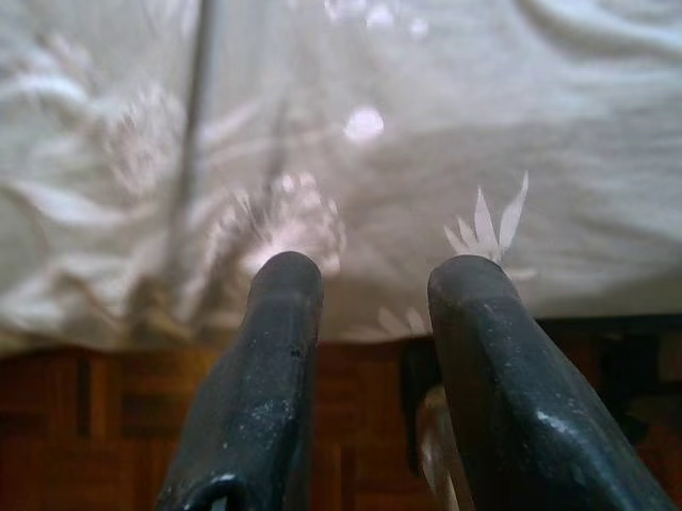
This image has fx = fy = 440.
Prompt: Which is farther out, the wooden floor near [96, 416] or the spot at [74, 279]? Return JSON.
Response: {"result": "wooden floor near [96, 416]"}

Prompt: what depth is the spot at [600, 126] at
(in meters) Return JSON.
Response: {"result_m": 0.236}

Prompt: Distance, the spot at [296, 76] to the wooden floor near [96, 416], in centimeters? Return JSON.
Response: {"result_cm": 78.1}

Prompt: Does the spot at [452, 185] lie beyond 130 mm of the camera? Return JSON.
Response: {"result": true}

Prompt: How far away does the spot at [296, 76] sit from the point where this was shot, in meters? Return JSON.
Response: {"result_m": 0.254}

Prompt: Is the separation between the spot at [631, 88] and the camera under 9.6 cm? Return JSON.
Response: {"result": false}

